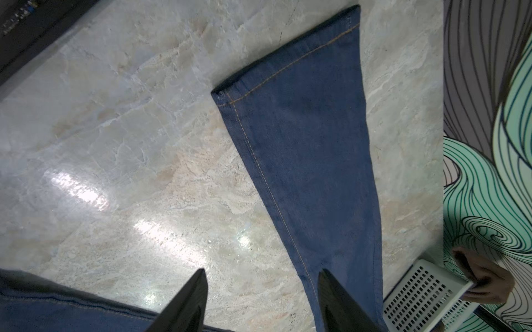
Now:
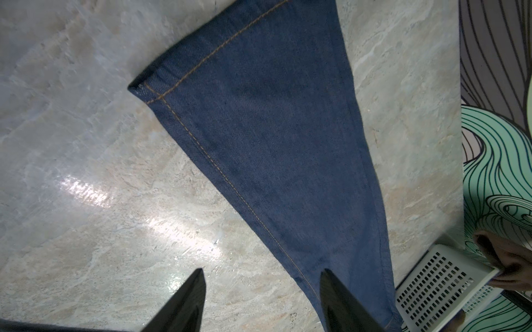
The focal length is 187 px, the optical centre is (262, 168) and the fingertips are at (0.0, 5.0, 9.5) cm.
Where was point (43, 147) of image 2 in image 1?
[137, 131]
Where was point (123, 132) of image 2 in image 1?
[196, 127]
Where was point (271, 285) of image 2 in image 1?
[279, 280]
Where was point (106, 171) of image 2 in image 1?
[175, 157]
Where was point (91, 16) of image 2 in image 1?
[197, 39]
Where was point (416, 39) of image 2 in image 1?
[413, 81]
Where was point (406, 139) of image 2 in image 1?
[400, 159]
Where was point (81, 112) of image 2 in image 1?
[171, 107]
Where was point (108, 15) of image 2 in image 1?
[208, 40]
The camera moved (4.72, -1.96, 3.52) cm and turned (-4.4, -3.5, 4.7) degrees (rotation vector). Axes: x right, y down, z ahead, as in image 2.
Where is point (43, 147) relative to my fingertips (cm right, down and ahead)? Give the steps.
In image 1: (137, 131)
Lens distortion: small
Corrected for the turn = (137, 131) rotated by (4.4, 3.5, -4.7) degrees = (148, 127)
Shift in x = 148 − 43 = 105 px
Pixels from centre = 148 − 262 = -114 px
Depth = (focal length × move right − pixels from centre × move ahead) ÷ shift = (187 × 4.72 − (-114) × 3.52) ÷ 105 = (882.64 − (-401.28)) ÷ 105 = 1283.92 ÷ 105 = 12.2 cm
Right of the camera = (x − centre x) × depth ÷ focal length = (43 − 262) × 12.2 ÷ 187 = -14.3 cm
Down from the camera = (y − centre y) × depth ÷ focal length = (147 − 168) × 12.2 ÷ 187 = -1.4 cm
From the fingertips = (right, down, depth) − fingertips = (-14.3, -1.4, 12.2) − (0.0, 5.0, 9.5) = (-14.3, -6.4, 2.7) cm
Would the fingertips close on that exact spot? no
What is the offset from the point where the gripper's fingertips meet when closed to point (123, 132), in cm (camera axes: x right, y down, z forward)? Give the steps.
In image 1: (196, 127)
Lens distortion: small
Corrected for the turn = (196, 127) rotated by (4.4, 3.5, -4.7) degrees = (204, 118)
Shift in x = 204 − 123 = 81 px
Pixels from centre = 204 − 262 = -58 px
Depth = (focal length × move right − pixels from centre × move ahead) ÷ shift = (187 × 4.72 − (-58) × 3.52) ÷ 81 = (882.64 − (-204.16)) ÷ 81 = 1086.8 ÷ 81 = 13.4 cm
Right of the camera = (x − centre x) × depth ÷ focal length = (123 − 262) × 13.4 ÷ 187 = -10.0 cm
Down from the camera = (y − centre y) × depth ÷ focal length = (132 − 168) × 13.4 ÷ 187 = -2.6 cm
From the fingertips = (right, down, depth) − fingertips = (-10.0, -2.6, 13.4) − (0.0, 5.0, 9.5) = (-10.0, -7.6, 3.9) cm
Would the fingertips close on that exact spot? no
